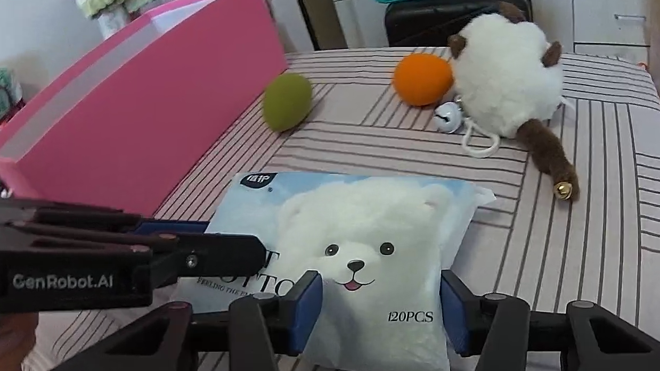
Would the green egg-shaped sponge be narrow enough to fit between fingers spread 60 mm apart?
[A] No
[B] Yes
B
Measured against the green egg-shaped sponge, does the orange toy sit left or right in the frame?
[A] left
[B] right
B
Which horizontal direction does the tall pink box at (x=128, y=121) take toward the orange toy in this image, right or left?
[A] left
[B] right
B
